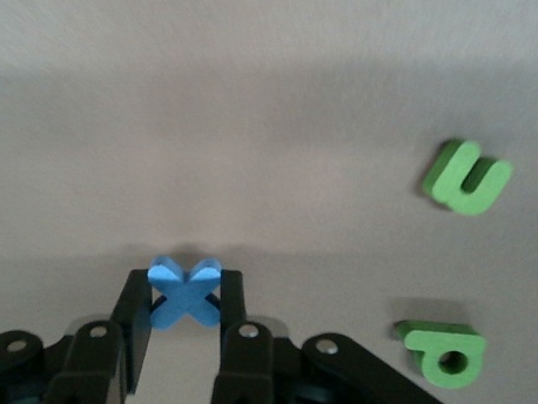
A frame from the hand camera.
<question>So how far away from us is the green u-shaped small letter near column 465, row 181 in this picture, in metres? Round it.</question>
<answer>~0.17 metres.</answer>
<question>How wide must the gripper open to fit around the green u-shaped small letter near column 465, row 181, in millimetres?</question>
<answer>~26 millimetres.</answer>
